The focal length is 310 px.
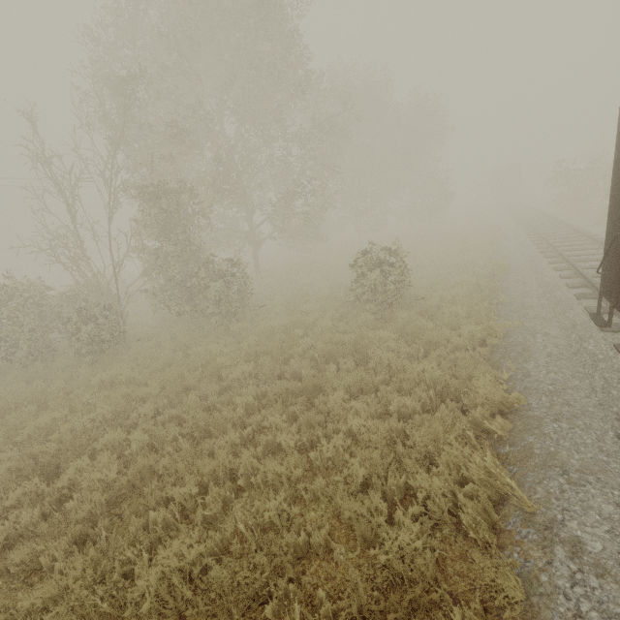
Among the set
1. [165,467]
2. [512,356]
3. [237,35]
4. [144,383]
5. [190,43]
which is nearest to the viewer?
[165,467]

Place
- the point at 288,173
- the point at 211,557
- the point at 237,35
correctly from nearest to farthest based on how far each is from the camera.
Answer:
the point at 211,557
the point at 237,35
the point at 288,173

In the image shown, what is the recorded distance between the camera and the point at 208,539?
13.0 ft

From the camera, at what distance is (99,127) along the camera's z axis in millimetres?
16828

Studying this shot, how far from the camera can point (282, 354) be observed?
8703 millimetres

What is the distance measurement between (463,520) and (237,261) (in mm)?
11079

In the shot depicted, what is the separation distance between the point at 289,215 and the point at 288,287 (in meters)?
4.09

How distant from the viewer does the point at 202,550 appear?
3574 mm

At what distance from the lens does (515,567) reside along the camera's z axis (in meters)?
3.02

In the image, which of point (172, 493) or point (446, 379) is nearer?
point (172, 493)

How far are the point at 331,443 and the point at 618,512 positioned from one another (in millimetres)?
3243

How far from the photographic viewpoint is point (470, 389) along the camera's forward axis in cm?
572

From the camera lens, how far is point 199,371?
8672 millimetres

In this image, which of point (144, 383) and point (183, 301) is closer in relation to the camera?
point (144, 383)

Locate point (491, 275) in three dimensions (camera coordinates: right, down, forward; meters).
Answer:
(7.32, -1.39, 12.49)

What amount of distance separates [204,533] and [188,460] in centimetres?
169

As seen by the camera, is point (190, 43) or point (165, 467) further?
point (190, 43)

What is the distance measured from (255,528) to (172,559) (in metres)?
1.03

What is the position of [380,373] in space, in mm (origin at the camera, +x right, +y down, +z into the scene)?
(1647, 1488, 7270)

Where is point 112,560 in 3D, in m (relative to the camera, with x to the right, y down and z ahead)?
(-2.52, 3.19, 3.96)

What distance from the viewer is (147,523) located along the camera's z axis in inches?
174

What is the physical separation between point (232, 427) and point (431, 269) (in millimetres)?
12013

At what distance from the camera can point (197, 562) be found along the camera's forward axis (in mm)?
3584
